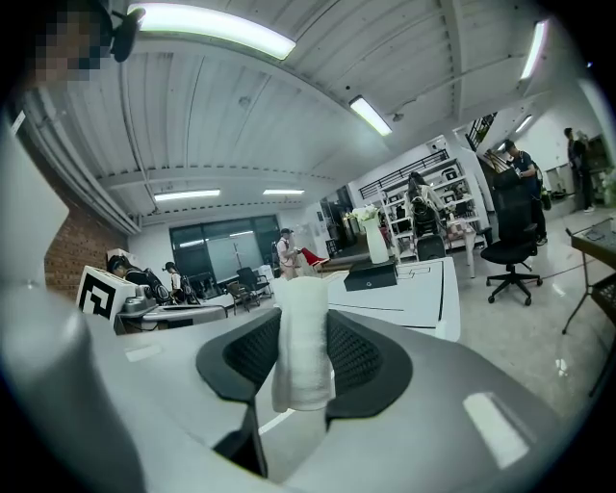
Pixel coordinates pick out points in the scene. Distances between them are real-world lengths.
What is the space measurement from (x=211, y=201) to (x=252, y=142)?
2282 millimetres

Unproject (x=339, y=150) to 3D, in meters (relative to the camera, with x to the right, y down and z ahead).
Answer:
(0.733, -2.085, 2.977)

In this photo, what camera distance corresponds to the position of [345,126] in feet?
7.240

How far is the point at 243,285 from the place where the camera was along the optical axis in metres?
3.449

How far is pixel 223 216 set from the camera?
4.199 metres

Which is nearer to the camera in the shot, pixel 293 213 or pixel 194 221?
pixel 194 221

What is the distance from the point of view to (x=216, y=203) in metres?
3.636

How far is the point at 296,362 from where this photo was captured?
0.264ft

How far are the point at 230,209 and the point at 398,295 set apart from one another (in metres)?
4.817

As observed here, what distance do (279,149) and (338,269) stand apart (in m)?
3.568

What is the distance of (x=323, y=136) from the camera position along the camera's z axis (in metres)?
2.365

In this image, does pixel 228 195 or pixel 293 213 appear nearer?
pixel 228 195

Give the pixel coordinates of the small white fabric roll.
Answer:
[303, 294]

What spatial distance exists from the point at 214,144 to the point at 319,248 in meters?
4.344

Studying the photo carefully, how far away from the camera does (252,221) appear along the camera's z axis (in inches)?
189.67

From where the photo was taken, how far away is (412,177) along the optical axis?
1.502 m

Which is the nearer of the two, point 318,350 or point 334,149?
point 318,350

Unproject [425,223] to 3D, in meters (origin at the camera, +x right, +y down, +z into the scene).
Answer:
(1.346, -0.201, 1.376)
